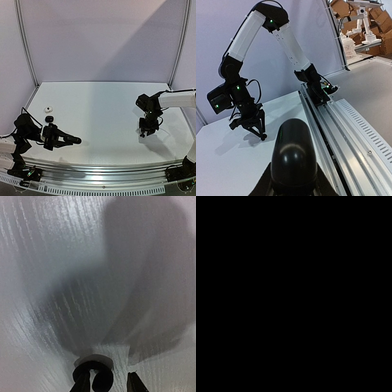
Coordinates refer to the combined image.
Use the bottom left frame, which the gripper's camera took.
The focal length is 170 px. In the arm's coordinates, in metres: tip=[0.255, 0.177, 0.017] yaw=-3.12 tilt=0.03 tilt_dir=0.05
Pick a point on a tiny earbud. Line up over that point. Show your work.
Tiny earbud: pixel (102, 382)
Going straight down, the gripper lands at: (108, 374)
Gap right in the picture ~ -0.004 m
Gap up in the picture ~ -0.006 m
Picture right, in the arm's axes = (cos(yaw), sin(yaw)) = (cos(-3.12), sin(-3.12)) = (-1.000, -0.022)
Picture up, in the arm's axes = (-sin(yaw), cos(yaw)) = (0.022, -1.000)
Move = gap right * picture right + gap up * picture up = -0.004 * (-1.000, -0.022) + (-0.006) * (0.022, -1.000) = (0.004, 0.006) m
New position = tip + move = (0.255, 0.177) + (0.004, 0.006) = (0.259, 0.183) m
Distance to move = sqrt(0.004**2 + 0.006**2) = 0.007 m
Lined up before moving (within 0.02 m)? 0.007 < 0.02, so yes
